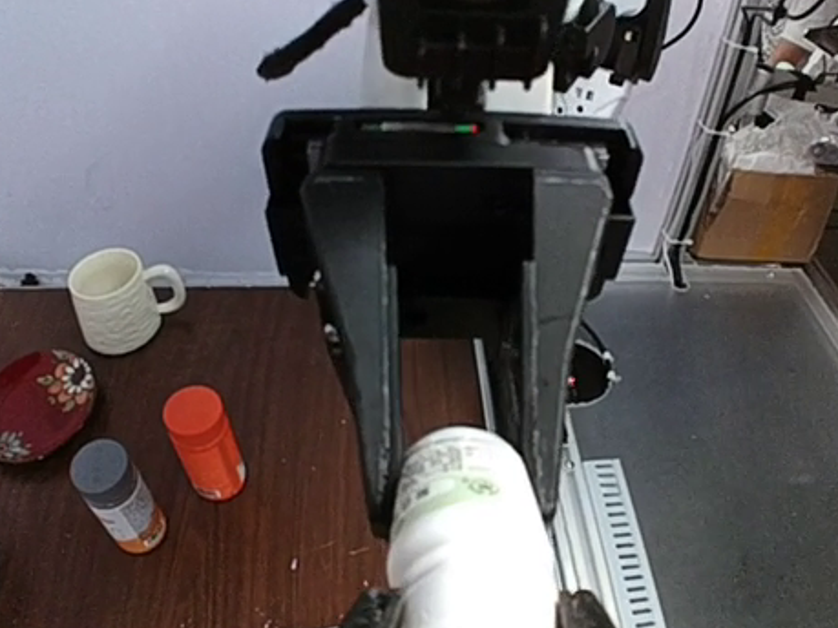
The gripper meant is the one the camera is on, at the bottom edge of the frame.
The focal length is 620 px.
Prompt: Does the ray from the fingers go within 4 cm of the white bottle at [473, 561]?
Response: yes

